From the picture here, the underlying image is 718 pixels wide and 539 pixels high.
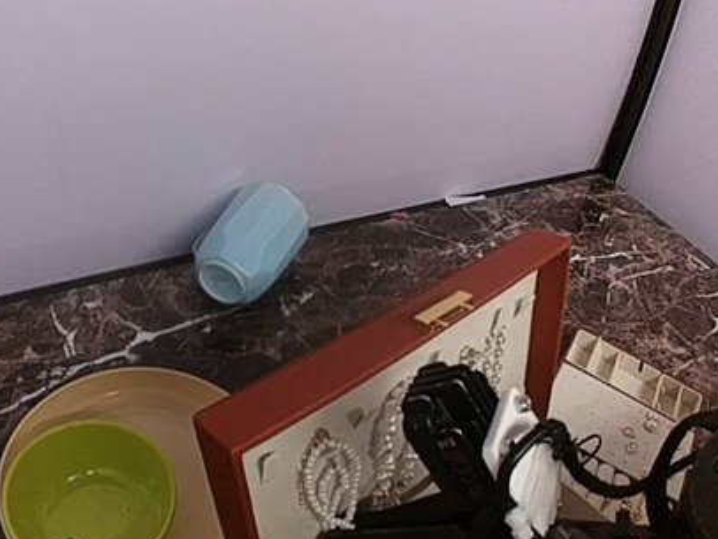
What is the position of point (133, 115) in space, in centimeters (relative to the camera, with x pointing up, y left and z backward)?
(13.8, 20.0, -50.4)

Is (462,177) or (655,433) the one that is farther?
(462,177)

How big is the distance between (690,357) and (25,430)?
25.87 inches

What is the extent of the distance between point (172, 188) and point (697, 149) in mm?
777

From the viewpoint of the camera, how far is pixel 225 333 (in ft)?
1.757

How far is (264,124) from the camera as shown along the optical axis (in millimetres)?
587

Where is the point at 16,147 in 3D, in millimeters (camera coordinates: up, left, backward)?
(105, 294, -458)

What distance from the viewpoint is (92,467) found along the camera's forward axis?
376mm

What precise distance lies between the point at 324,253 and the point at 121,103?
10.49 inches

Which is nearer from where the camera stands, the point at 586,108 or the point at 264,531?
the point at 264,531

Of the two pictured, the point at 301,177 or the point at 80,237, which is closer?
the point at 80,237

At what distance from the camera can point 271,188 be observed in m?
0.582

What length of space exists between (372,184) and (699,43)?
0.572 metres

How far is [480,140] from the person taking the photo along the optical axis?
774 mm

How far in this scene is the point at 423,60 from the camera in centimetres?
64.3

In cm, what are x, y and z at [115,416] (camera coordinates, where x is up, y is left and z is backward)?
(-11.4, 18.5, -43.2)

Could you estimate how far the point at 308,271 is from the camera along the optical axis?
0.625 meters

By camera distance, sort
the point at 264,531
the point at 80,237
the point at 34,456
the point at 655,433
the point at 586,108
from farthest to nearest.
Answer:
the point at 586,108 → the point at 80,237 → the point at 655,433 → the point at 34,456 → the point at 264,531

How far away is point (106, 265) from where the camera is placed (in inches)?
23.08

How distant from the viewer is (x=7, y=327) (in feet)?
1.598

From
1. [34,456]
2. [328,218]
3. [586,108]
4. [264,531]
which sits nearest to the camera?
[264,531]

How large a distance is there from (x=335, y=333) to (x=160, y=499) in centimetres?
24.4

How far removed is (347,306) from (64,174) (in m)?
0.297
